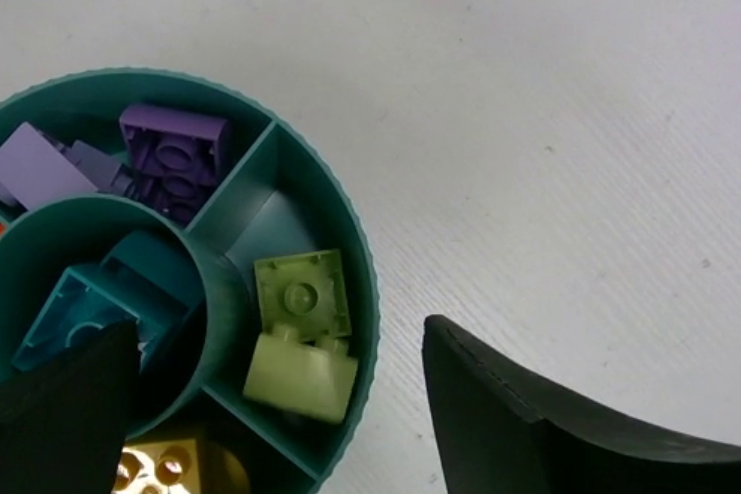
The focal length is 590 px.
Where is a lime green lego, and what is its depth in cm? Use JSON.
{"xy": [303, 295], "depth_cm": 21.5}
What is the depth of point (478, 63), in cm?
27.4
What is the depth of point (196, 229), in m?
0.177
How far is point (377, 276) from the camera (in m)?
0.264
